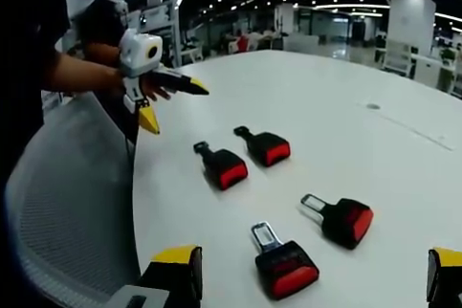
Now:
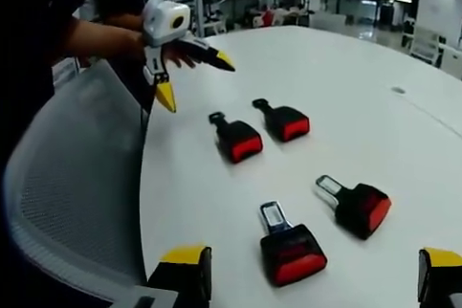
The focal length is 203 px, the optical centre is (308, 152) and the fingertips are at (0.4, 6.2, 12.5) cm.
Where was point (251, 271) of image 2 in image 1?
[249, 288]
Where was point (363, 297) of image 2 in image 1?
[358, 302]
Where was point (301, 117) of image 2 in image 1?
[282, 141]
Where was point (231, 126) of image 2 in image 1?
[216, 155]
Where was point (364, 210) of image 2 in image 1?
[348, 223]
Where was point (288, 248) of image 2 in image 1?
[282, 263]
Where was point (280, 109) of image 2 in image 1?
[261, 135]
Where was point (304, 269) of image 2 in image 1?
[299, 281]
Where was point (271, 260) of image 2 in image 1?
[266, 276]
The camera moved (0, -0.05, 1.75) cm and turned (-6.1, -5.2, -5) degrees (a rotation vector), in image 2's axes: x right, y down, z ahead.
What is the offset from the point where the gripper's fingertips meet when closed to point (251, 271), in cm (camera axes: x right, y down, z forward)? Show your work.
Match in image 1: (249, 288)
Lens distortion: too large to triangulate
Estimated depth ~ 16.6 cm
Right of the camera ~ -5.5 cm
Down from the camera ~ 11.4 cm
Offset = (right, down, depth) - fingertips = (-5.5, 11.4, 16.6) - (0.4, 6.2, 12.5) = (-5.9, 5.2, 4.1) cm
Between the fingers? no
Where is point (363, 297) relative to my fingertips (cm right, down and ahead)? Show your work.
Match in image 1: (358, 302)
Lens distortion: too large to triangulate
Estimated depth ~ 15.0 cm
Right of the camera ~ 5.2 cm
Down from the camera ~ 13.6 cm
Offset = (right, down, depth) - fingertips = (5.2, 13.6, 15.0) - (0.4, 6.2, 12.5) = (4.8, 7.4, 2.5) cm
Between the fingers? no
